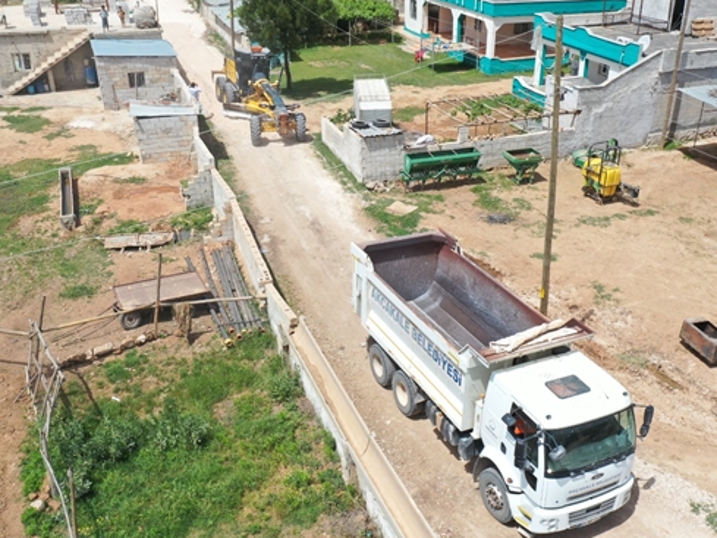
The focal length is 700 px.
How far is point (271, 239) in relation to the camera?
22.1 m

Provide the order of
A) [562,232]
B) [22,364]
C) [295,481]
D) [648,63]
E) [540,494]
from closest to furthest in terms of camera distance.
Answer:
[540,494]
[295,481]
[22,364]
[562,232]
[648,63]

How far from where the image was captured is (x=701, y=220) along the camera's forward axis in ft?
76.0

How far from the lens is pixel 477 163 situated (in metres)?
26.2

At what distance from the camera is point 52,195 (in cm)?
2662

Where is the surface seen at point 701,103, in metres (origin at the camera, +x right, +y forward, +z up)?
(14.84, 29.83, 7.17)

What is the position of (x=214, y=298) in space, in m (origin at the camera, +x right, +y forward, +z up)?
(-4.01, 19.82, -0.82)

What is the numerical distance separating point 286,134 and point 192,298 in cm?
1230

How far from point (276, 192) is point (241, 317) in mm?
7652

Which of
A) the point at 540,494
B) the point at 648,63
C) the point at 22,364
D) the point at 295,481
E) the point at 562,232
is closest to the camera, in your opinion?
the point at 540,494

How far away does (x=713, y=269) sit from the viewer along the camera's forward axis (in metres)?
20.1

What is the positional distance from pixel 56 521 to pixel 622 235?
58.0 feet

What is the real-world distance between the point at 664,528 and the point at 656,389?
169 inches

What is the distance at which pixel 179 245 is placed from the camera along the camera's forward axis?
22786 millimetres

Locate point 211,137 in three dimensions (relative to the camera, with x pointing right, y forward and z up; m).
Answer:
(-6.29, 30.51, 5.67)

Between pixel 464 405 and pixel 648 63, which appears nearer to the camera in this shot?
pixel 464 405

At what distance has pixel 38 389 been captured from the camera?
1652cm

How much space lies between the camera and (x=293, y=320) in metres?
16.4

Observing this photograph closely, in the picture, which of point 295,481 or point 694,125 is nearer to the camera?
point 295,481

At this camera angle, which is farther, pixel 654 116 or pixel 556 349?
pixel 654 116

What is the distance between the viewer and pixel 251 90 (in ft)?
112

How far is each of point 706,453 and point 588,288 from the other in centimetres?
658

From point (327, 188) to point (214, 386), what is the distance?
36.3ft
